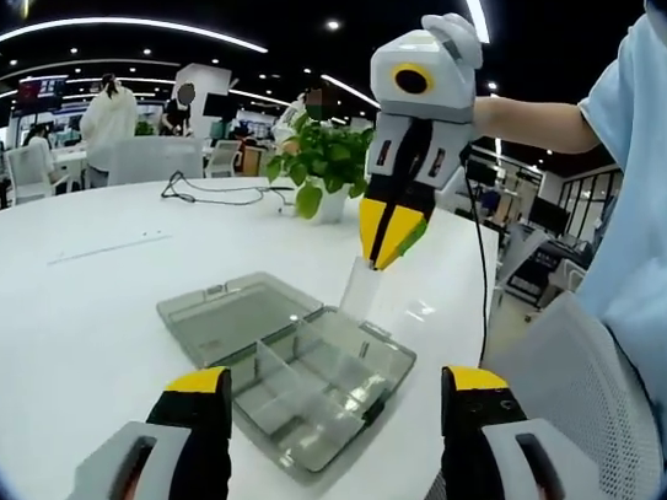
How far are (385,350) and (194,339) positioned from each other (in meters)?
0.191

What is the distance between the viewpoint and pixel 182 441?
0.152 ft

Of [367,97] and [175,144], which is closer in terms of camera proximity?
[175,144]

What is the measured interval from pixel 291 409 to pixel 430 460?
5.38 inches

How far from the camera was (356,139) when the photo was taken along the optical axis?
661 mm

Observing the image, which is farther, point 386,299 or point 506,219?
point 506,219

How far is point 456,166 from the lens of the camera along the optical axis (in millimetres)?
164

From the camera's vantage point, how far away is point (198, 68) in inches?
154.35

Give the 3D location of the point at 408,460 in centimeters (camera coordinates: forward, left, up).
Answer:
(16.3, -6.5, -18.2)

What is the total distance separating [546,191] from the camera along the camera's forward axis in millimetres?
4087

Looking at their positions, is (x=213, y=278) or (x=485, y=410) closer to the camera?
(x=485, y=410)

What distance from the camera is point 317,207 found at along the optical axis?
0.683 meters

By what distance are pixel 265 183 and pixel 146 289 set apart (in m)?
0.940

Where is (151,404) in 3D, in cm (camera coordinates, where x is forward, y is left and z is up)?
(15.4, 15.9, -13.4)

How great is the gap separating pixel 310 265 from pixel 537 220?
353.2 cm

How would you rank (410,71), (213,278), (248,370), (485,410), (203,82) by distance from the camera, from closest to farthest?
(485,410) → (410,71) → (248,370) → (213,278) → (203,82)

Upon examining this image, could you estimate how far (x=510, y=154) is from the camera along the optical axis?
459.0 cm

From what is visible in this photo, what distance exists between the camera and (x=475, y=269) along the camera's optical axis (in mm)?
673

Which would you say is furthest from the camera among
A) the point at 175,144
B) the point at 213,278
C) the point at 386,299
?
the point at 175,144

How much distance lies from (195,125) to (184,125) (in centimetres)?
115.7

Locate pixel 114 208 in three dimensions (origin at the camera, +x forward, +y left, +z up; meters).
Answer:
(0.528, 0.612, 0.122)

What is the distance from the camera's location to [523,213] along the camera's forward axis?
13.762 feet

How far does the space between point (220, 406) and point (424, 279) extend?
0.517 metres
